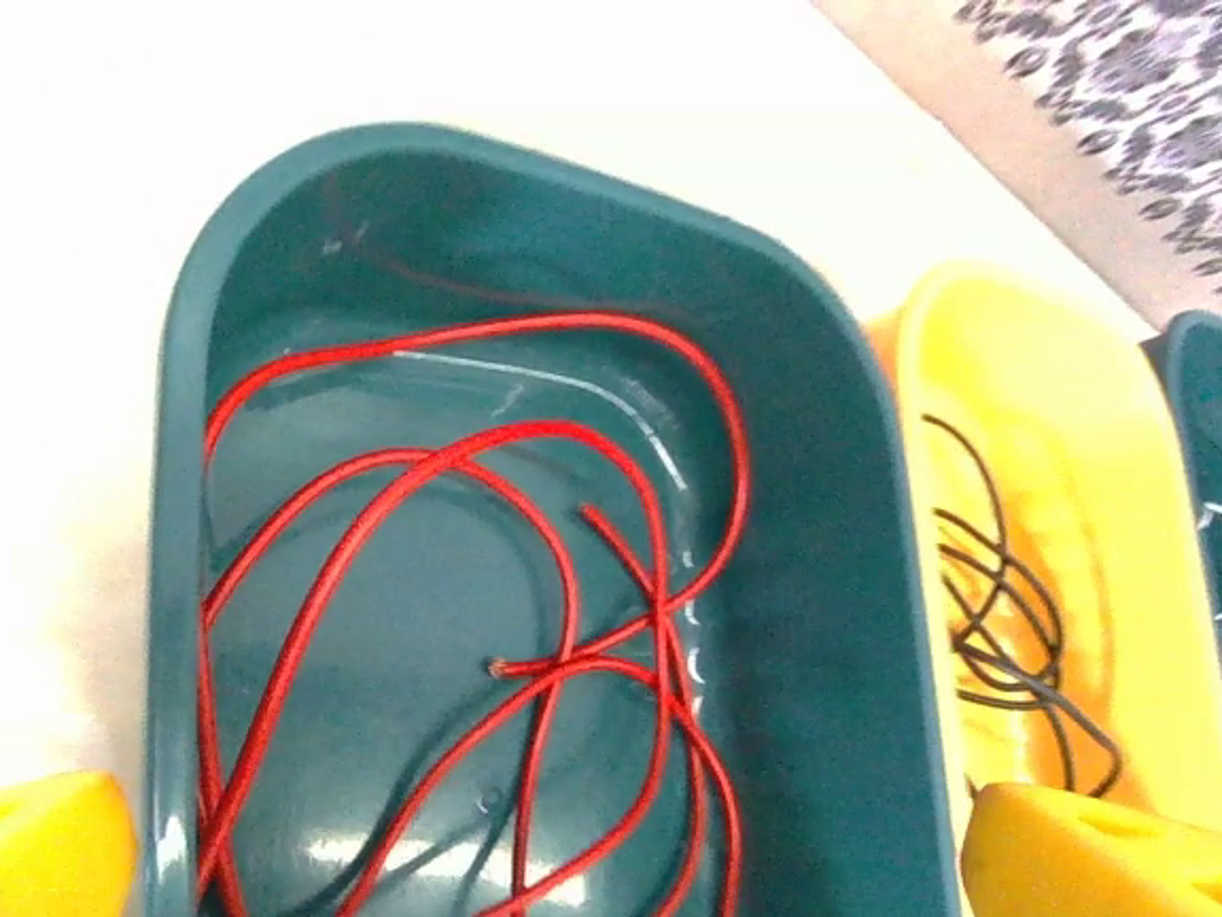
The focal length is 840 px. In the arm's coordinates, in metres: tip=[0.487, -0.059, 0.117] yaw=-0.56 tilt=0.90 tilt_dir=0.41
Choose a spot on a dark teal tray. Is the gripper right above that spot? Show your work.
Dark teal tray: at (374, 232)
Where the gripper would land: (277, 777)
Offset right in the picture: about -0.005 m, after correcting for the viewing angle (in raw pixels, the point is right of the landing spot)
Offset up in the picture: about 0.097 m
Picture right, in the arm's axes = (cos(yaw), sin(yaw)) = (cos(-0.56), sin(-0.56)) = (0.847, -0.531)
Picture up, in the arm's axes = (-sin(yaw), cos(yaw)) = (0.531, 0.847)
Move = offset right * picture right + offset up * picture up = -0.005 * (0.847, -0.531) + 0.097 * (0.531, 0.847) = (0.047, 0.085) m
Goal = tip + move = (0.487, -0.059) + (0.047, 0.085) = (0.534, 0.026) m
Length of the move = sqrt(0.047^2 + 0.085^2) = 0.097 m
Lined up (within 0.02 m)? 0.097 >= 0.02, so no
